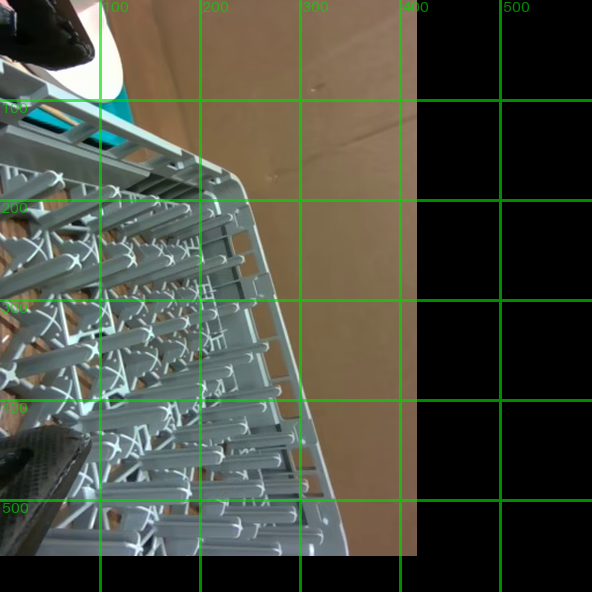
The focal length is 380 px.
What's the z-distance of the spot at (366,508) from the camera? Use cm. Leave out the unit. 55.2
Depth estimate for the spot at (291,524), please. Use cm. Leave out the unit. 46.7
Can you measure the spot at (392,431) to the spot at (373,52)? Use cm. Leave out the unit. 53.2
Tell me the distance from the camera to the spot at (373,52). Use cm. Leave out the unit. 50.7
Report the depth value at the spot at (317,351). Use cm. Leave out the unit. 56.7
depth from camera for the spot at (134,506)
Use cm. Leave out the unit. 28.5
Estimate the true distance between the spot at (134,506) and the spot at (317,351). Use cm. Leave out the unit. 35.9
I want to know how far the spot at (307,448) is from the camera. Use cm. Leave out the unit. 47.5
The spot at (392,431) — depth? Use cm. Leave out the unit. 53.1
